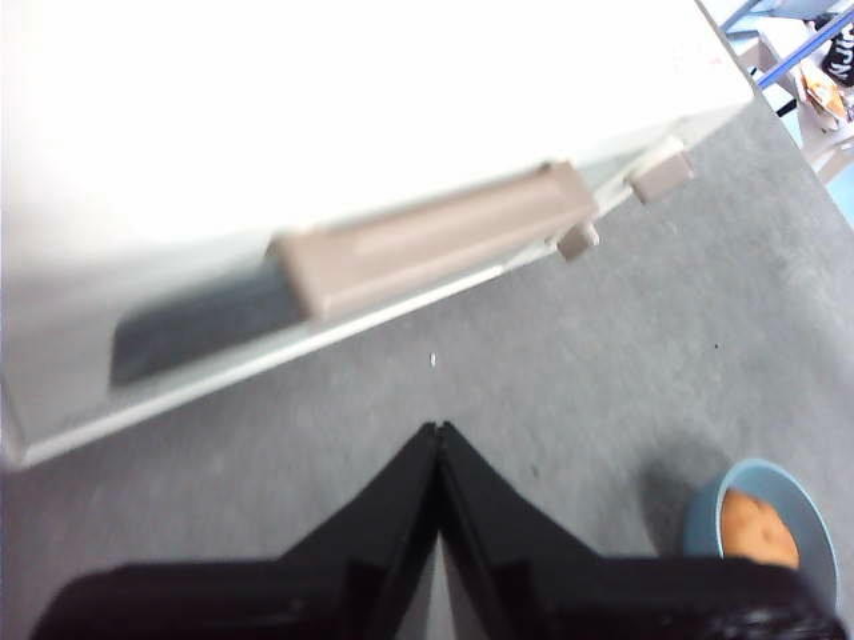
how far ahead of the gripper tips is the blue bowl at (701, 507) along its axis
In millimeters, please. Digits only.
241
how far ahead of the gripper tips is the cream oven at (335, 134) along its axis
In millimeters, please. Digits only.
87
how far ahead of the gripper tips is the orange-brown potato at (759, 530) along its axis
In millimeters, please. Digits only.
228
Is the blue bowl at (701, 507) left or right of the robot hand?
right
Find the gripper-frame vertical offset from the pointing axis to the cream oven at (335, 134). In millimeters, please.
up by 60
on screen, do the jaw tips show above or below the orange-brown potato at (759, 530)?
above
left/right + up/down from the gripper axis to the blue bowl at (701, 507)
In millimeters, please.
right by 180, down by 195
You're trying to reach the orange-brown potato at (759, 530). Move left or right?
right
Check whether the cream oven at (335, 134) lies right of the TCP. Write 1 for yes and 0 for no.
0
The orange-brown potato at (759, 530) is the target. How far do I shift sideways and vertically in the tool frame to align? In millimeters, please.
right by 215, down by 203
